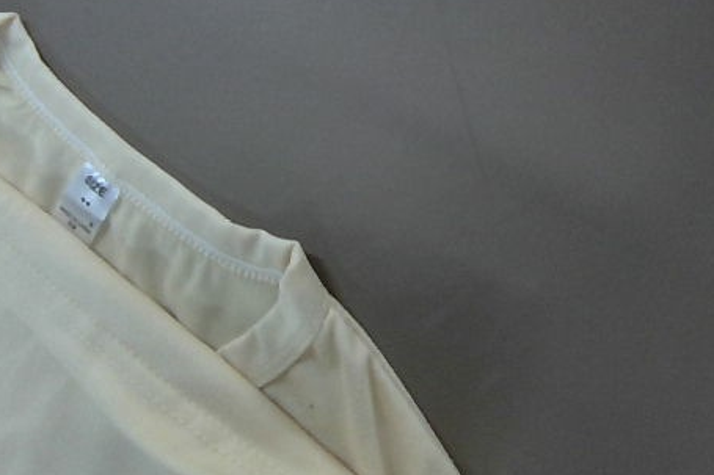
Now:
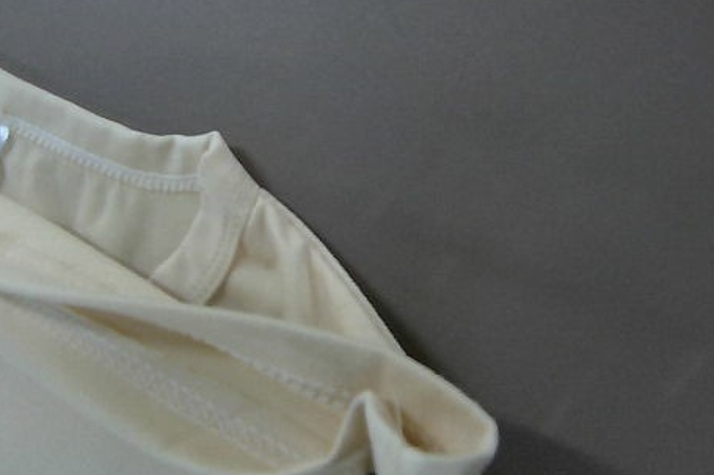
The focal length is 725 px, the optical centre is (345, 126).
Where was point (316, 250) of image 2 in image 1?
[377, 360]
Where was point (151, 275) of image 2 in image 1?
[221, 346]
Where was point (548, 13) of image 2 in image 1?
[610, 195]
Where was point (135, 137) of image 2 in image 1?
[227, 225]
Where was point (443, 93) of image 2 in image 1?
[504, 245]
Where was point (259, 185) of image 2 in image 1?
[331, 295]
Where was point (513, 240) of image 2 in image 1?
[544, 388]
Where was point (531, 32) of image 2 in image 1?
[592, 209]
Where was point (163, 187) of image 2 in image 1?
[246, 273]
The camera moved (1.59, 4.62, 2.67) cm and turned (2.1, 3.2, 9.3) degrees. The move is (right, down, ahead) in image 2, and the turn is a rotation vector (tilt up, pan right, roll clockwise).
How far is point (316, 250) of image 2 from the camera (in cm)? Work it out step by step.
Same point in image 1: (377, 360)
Lens distortion: small
Corrected for the turn = (377, 360) rotated by (-2.1, -3.2, -9.3) degrees = (377, 384)
Shift in y = 384 - 250 = 134 px
Pixels from centre = 384 - 126 = 258 px
Depth = (focal length × move down - pixels from centre × move ahead) / shift = (725 × 4.62 - 258 × 2.67) / 134 = (3349.5 - 688.86) / 134 = 2660.64 / 134 = 19.9 cm
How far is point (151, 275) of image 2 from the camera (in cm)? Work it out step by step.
Same point in image 1: (221, 346)
Lens distortion: small
Corrected for the turn = (221, 346) rotated by (-2.1, -3.2, -9.3) degrees = (218, 399)
Shift in y = 399 - 275 = 124 px
Pixels from centre = 399 - 126 = 273 px
Depth = (focal length × move down - pixels from centre × move ahead) / shift = (725 × 4.62 - 273 × 2.67) / 124 = (3349.5 - 728.91) / 124 = 2620.59 / 124 = 21.1 cm
